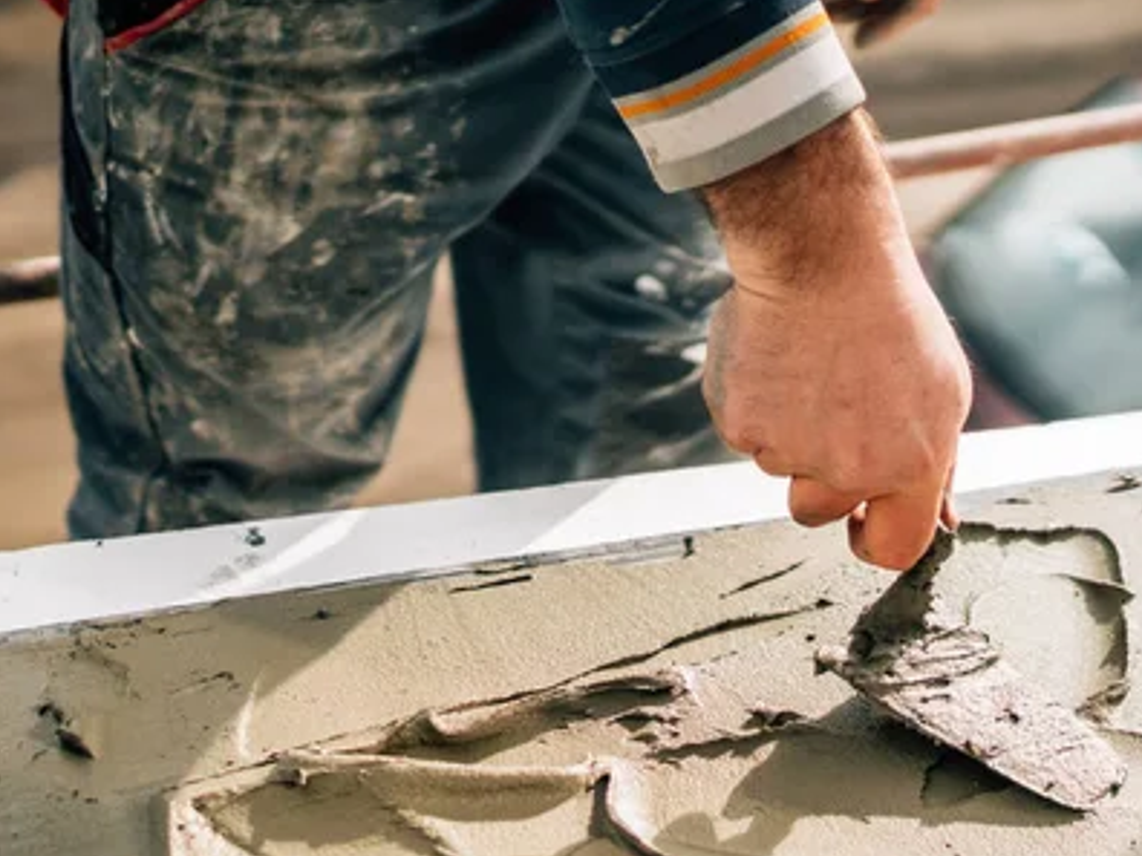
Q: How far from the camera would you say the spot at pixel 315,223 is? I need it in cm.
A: 113.4
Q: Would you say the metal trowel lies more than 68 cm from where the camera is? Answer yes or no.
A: yes
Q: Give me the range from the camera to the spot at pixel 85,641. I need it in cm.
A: 103.4
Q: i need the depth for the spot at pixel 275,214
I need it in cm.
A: 112.6
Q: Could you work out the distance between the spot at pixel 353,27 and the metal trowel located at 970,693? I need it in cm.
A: 38.9
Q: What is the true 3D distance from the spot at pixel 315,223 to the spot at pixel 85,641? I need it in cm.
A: 22.5
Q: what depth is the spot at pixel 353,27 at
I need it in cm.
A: 107.2
